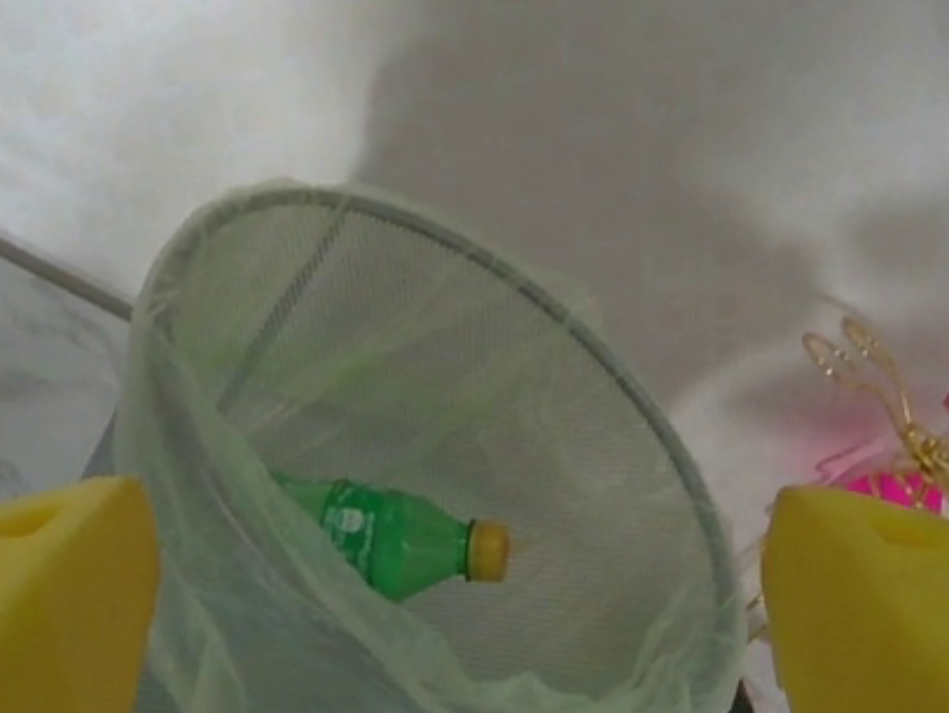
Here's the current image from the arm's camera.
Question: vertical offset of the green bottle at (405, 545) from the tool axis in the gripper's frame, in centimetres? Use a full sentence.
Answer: The gripper's vertical error to the green bottle at (405, 545), expressed in its own frame, is 29.0 cm down.

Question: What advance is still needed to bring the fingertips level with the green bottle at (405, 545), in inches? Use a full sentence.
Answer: The forward distance from the fingertips along the approach axis to the green bottle at (405, 545) is 10.3 in.

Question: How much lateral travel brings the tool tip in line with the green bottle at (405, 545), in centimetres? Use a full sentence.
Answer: The lateral shift required before the jaws line up with the green bottle at (405, 545) is 3.0 cm to the left.

